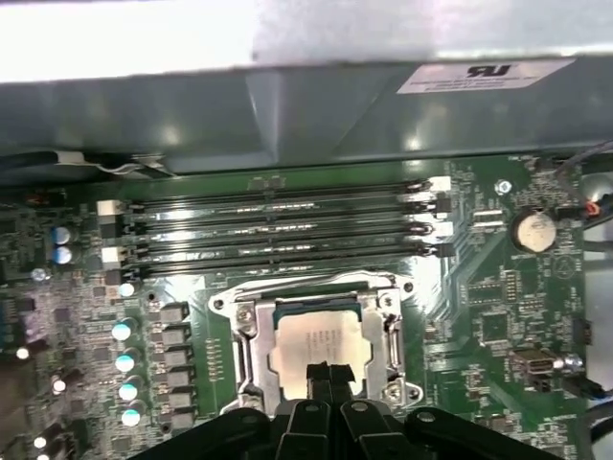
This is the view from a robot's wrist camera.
Camera distance of point column 285, row 153, in centimetres? Format: JSON
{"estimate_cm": 15.5}
Depth check: is point column 146, row 189 in front of point column 82, row 149 from the camera's point of view? Format: JSON
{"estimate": false}
Depth estimate for point column 428, row 162, please. In centimetres, please. Format: JSON
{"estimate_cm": 19.1}
Guess how far point column 208, row 166 is from the lens. In centimetres, please. Format: JSON
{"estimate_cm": 18.1}
camera to point column 215, row 317 distance pls
In centimetres, please. Format: JSON
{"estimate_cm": 18.8}
How far back from the lens is point column 426, row 382, in centimetres? Format: JSON
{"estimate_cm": 19.8}
